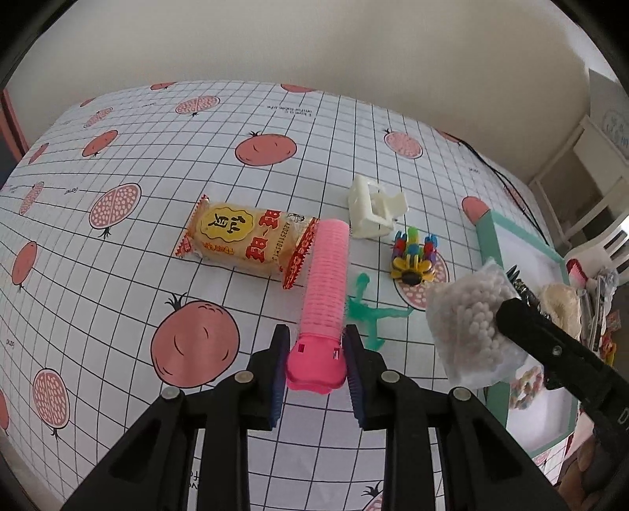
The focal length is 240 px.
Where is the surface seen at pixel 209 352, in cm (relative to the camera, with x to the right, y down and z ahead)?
(-7.3, 5.8, 15.1)

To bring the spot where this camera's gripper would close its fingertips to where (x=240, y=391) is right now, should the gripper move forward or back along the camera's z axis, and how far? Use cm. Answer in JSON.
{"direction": "back", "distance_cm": 5.9}

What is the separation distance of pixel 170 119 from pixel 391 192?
1.074ft

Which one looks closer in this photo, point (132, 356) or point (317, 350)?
point (317, 350)

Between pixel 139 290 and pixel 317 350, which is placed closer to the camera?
pixel 317 350

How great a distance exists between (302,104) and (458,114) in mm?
352

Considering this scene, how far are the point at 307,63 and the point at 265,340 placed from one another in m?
0.500

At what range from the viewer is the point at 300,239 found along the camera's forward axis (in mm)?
173

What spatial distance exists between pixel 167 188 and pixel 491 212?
0.370m

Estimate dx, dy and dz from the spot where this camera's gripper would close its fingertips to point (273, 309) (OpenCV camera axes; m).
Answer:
(-0.029, -0.006, 0.043)

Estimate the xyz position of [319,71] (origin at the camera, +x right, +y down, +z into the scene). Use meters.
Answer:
(0.011, -0.402, 0.365)

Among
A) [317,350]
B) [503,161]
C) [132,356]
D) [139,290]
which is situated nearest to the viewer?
[317,350]

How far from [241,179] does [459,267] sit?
0.796ft

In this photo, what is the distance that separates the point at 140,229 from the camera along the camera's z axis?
18.0cm

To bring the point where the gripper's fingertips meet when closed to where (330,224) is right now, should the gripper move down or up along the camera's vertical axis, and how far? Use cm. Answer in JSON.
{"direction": "up", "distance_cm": 6.4}

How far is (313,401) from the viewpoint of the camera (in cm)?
14.9

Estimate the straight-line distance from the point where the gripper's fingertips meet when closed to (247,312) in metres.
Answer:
0.061

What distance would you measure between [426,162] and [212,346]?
34.3 centimetres

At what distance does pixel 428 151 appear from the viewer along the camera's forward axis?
311mm

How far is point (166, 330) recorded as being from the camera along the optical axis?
150mm

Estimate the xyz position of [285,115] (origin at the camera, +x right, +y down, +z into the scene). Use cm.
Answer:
(-3.9, -21.7, 28.7)

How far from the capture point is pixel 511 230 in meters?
0.247

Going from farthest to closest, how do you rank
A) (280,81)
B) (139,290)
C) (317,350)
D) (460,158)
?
(280,81) → (460,158) → (139,290) → (317,350)

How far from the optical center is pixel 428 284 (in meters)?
0.205

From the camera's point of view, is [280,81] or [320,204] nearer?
[320,204]

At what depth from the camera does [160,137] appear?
238 millimetres

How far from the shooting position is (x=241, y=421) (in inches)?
2.42
